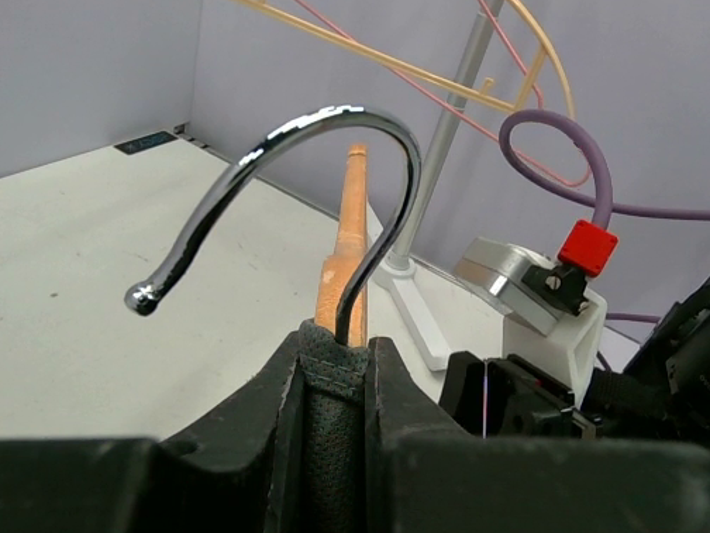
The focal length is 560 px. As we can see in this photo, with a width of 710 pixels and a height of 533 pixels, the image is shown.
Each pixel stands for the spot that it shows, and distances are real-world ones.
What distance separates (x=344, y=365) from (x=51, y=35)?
29.98 inches

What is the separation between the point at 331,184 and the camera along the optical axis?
91.4cm

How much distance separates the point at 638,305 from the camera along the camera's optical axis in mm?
778

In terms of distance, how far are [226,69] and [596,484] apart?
978 millimetres

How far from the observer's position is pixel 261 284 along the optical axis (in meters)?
0.695

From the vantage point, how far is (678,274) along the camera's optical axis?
0.736 m

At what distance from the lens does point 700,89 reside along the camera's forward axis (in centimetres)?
63.7

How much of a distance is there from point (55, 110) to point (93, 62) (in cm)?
8.5

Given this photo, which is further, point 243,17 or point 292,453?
point 243,17

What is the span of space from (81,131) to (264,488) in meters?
0.859

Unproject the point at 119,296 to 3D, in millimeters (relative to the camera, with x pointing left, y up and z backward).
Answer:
(260, -34, -611)

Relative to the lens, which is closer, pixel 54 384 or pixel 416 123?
pixel 54 384

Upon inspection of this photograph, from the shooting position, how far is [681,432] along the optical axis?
0.815 ft

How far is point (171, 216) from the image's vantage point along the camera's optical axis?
2.474 feet

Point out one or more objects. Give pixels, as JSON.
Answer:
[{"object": "metal hook", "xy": [299, 131]}]

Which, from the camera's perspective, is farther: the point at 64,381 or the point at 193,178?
the point at 193,178

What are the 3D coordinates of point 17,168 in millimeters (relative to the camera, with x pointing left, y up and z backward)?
(447, 130, -740)

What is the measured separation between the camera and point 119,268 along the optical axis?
647 millimetres
